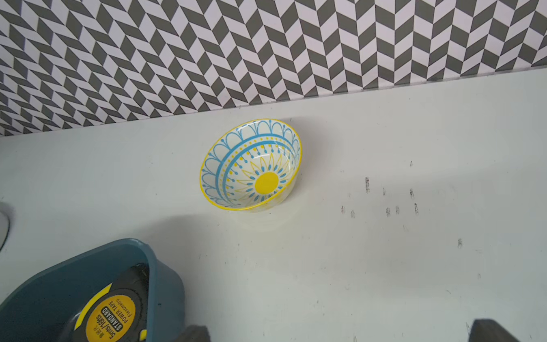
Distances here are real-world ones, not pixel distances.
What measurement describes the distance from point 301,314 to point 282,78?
32.2 cm

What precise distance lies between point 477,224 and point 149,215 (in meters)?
0.399

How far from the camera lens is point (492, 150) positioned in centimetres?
28.7

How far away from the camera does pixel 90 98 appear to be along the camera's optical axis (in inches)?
20.66

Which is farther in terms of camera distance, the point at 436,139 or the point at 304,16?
the point at 304,16

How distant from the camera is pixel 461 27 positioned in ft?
1.071

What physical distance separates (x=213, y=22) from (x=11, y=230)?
1.358ft

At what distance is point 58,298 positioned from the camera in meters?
0.332

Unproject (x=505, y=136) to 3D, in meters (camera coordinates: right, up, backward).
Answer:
(0.284, 0.040, -0.291)

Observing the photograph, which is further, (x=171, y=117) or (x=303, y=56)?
(x=171, y=117)

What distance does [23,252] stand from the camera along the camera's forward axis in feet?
1.436

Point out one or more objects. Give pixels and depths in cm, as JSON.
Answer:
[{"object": "patterned bowl", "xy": [251, 166], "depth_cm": 37.2}]

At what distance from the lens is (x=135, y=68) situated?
18.63 inches

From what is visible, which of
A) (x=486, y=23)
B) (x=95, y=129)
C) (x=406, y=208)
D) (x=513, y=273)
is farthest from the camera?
(x=95, y=129)

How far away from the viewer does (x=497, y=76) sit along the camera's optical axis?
348 millimetres

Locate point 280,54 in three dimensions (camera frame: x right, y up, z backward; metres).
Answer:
(0.015, 0.162, -0.410)

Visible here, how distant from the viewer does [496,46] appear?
33.3 centimetres

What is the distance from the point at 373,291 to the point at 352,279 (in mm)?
22
